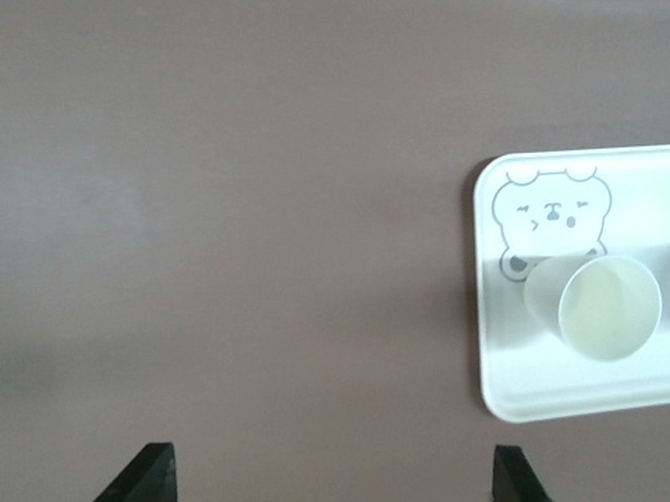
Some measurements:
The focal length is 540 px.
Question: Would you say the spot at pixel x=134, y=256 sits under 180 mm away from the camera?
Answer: no

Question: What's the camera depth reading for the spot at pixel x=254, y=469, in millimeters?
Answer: 440 mm from the camera.

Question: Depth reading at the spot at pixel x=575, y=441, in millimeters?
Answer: Depth: 455 mm.

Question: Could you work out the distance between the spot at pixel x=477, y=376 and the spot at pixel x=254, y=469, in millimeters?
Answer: Around 200 mm, point to point.

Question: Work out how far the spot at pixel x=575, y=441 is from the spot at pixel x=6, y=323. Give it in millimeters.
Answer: Roughly 475 mm in a straight line.

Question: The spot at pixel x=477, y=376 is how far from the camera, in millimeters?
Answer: The depth is 445 mm.

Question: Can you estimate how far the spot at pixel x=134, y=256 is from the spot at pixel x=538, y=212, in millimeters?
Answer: Close to 320 mm.

